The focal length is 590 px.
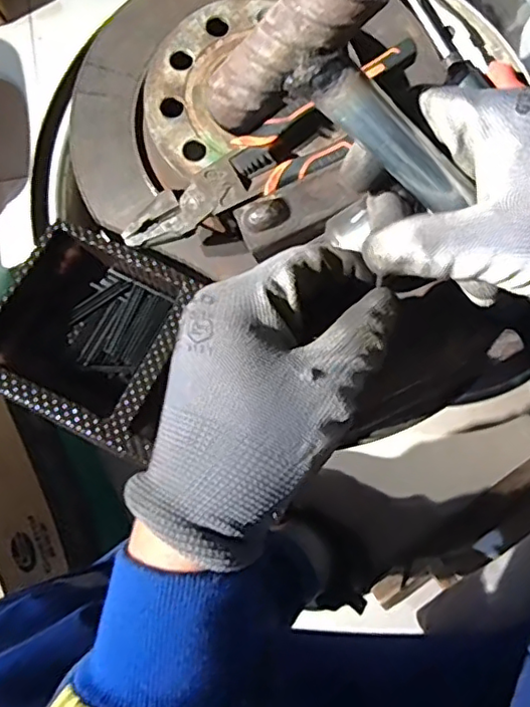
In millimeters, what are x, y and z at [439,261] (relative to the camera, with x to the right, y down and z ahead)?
(68, -35, 220)

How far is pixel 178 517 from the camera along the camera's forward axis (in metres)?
0.215

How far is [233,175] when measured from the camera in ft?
1.177

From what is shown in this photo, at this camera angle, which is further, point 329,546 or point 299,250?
point 329,546

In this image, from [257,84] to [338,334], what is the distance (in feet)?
0.324

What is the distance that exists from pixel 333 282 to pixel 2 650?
22.9 centimetres

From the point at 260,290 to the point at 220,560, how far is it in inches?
3.71

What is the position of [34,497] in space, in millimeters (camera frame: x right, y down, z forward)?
(-200, 123, 566)

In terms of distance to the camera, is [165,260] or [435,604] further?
[435,604]

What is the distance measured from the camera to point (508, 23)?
0.693 meters

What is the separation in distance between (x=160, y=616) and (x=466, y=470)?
22.31 inches

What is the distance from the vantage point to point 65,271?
424 millimetres

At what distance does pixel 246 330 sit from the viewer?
21.9 centimetres

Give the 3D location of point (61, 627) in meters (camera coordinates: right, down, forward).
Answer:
(-0.096, 0.130, 0.319)

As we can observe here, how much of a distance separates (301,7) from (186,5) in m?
0.291

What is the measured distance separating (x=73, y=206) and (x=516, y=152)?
13.16 inches

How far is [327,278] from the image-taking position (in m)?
0.238

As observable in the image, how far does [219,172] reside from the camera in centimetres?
36.0

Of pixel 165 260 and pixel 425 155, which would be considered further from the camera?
pixel 165 260

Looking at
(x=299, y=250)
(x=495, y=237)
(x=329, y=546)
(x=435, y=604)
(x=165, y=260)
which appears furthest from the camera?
(x=329, y=546)

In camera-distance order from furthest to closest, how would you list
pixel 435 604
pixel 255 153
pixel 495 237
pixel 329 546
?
pixel 329 546 → pixel 435 604 → pixel 255 153 → pixel 495 237

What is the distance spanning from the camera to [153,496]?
223mm

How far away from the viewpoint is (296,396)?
21.7 cm
